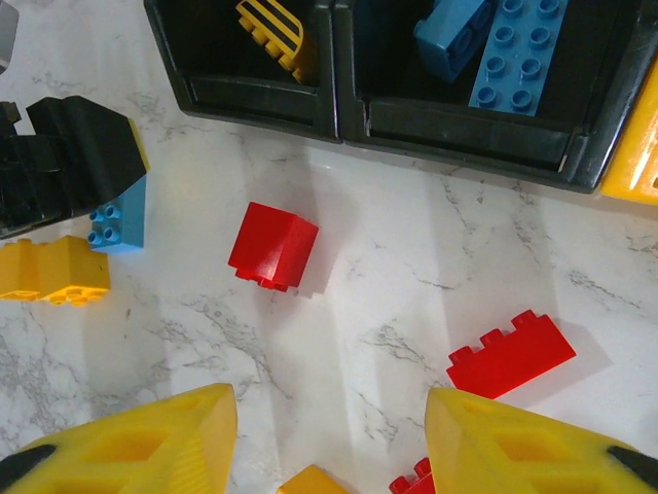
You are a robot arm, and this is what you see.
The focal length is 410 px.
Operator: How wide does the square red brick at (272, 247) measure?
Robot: Approximately 4.2cm.
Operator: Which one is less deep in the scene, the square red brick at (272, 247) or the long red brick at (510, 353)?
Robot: The long red brick.
